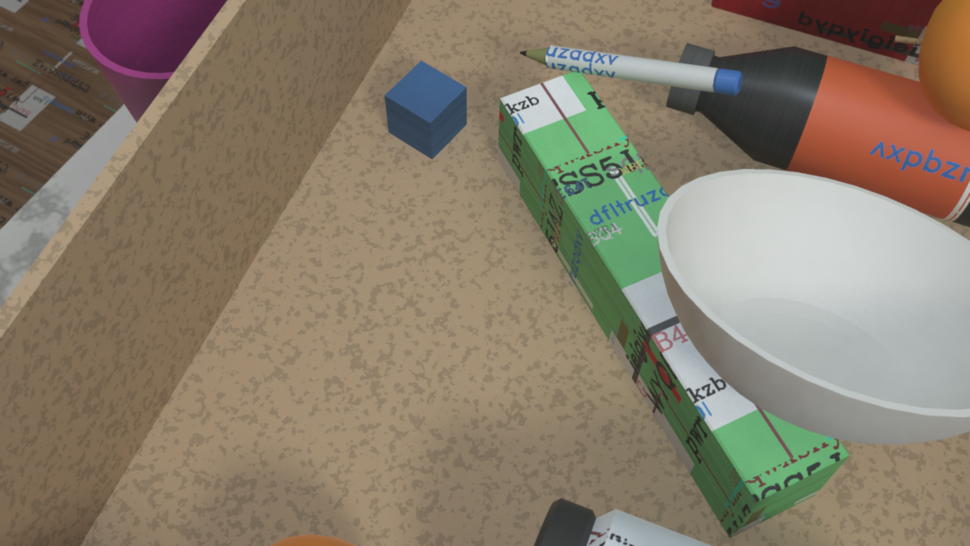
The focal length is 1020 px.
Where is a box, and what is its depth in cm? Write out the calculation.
Pixel: (633, 307)
Edges: (537, 84), (794, 504)
Size in the image = sqrt((794 - 537)**2 + (504 - 84)**2) = 492 px
Actual size ~ 20.0 cm
Distance = focal length * actual size / size in the image = 1020 * 20.0 / 492 = 41.5 cm
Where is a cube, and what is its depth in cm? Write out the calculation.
Pixel: (426, 109)
Edges: (392, 87), (460, 130)
Size in the image = sqrt((460 - 392)**2 + (130 - 87)**2) = 80 px
Actual size ~ 3.7 cm
Distance = focal length * actual size / size in the image = 1020 * 3.7 / 80 = 47.2 cm
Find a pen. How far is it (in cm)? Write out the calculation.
Pixel: (639, 69)
Edges: (520, 53), (741, 83)
Size in the image = sqrt((741 - 520)**2 + (83 - 53)**2) = 223 px
Actual size ~ 9.8 cm
Distance = focal length * actual size / size in the image = 1020 * 9.8 / 223 = 44.8 cm
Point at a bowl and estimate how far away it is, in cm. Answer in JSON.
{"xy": [823, 302], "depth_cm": 38.9}
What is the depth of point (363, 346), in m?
0.423
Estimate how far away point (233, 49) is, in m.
0.366
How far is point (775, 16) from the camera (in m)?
0.514
